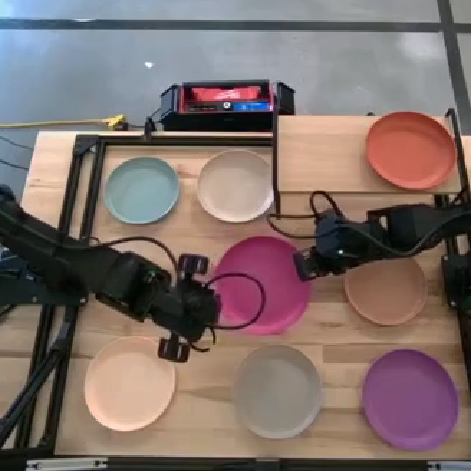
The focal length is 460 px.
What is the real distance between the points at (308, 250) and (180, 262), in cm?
22.4
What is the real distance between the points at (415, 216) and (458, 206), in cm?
6.4
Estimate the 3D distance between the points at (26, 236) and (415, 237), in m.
0.559
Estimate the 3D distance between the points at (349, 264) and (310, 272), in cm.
6.9
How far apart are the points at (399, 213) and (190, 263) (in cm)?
35.7
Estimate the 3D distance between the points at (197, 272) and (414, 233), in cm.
35.7
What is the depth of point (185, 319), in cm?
63.1
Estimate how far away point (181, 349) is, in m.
0.751
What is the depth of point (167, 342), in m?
0.764
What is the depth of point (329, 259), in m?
0.826
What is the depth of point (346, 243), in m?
0.708
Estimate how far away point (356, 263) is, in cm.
79.3
